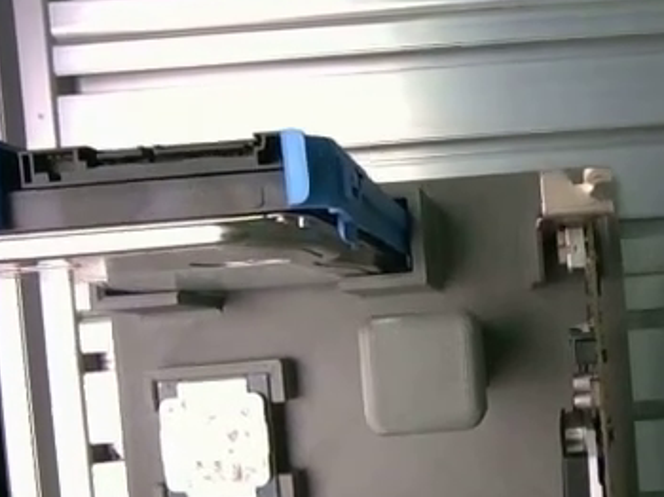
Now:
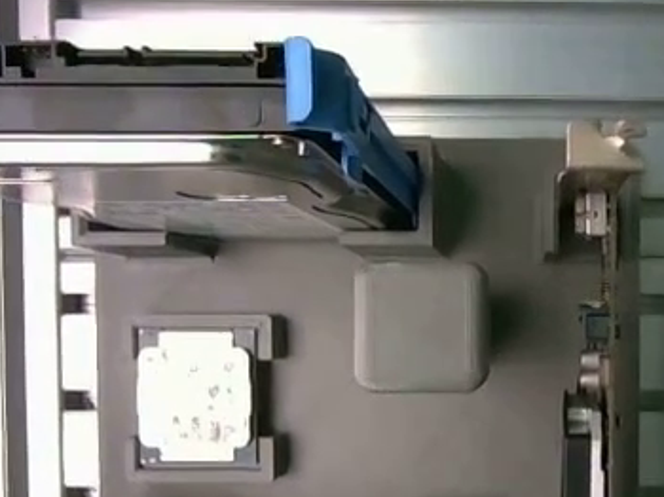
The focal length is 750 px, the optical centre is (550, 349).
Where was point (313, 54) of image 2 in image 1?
[307, 142]
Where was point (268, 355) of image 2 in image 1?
[281, 397]
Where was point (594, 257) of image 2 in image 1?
[579, 283]
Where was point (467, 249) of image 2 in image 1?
[459, 283]
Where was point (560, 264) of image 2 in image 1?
[548, 290]
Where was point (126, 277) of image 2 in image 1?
[141, 334]
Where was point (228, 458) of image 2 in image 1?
[251, 496]
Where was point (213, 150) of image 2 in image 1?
[223, 231]
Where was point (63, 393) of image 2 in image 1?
[91, 447]
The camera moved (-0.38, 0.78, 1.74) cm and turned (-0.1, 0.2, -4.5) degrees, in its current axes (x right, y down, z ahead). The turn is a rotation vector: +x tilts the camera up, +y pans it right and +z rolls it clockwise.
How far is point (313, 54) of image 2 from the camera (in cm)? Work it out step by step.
Match in image 1: (307, 142)
Lens distortion: small
Corrected for the turn = (307, 142) rotated by (0.1, -0.2, 4.5) degrees = (321, 122)
Disparity in y = 122 - 54 = 68 px
Pixels from centre = 122 - 349 = -227 px
Depth = (focal length × move down - pixels from centre × move ahead) / disparity = (750 × 0.78 - (-227) × 1.74) / 68 = (585 - (-394.98)) / 68 = 979.98 / 68 = 14.4 cm
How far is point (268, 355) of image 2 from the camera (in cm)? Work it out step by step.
Match in image 1: (281, 397)
Lens distortion: small
Corrected for the turn = (281, 397) rotated by (0.1, -0.2, 4.5) degrees = (275, 374)
Disparity in y = 374 - 355 = 19 px
Pixels from centre = 374 - 349 = 25 px
Depth = (focal length × move down - pixels from centre × move ahead) / disparity = (750 × 0.78 - 25 × 1.74) / 19 = (585 - 43.5) / 19 = 541.5 / 19 = 28.5 cm
